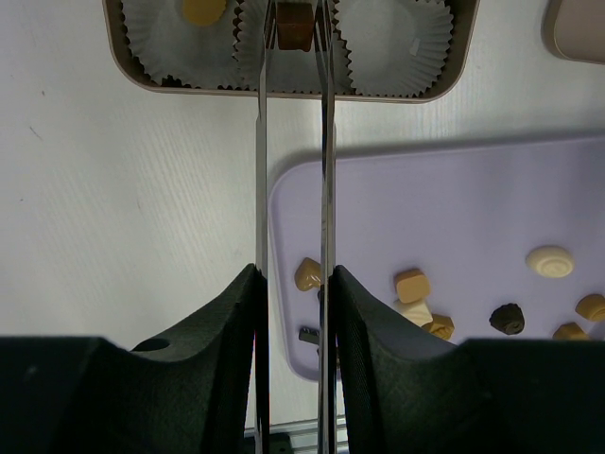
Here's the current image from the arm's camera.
Relative to the gripper, how far over to the left or right is the dark brown chocolate near (x=507, y=319)? Roughly is fine.
=> Right 19 centimeters
Relative to the gripper, how far over to the left or right is the white paper cup near (x=395, y=38)? Roughly is fine.
=> Right 6 centimeters
How far apart are the fingertips and the brown square chocolate near (x=295, y=19)? Roughly is fine.
=> Approx. 15 centimeters
How far forward is the white paper cup near (x=395, y=38), measured from the fingertips along where the gripper points? Roughly is fine.
=> Approx. 16 centimeters
How much more must the gripper move forward for its fingers to be level with the dark brown chocolate near (x=507, y=319)? Roughly is fine.
=> Approx. 7 centimeters
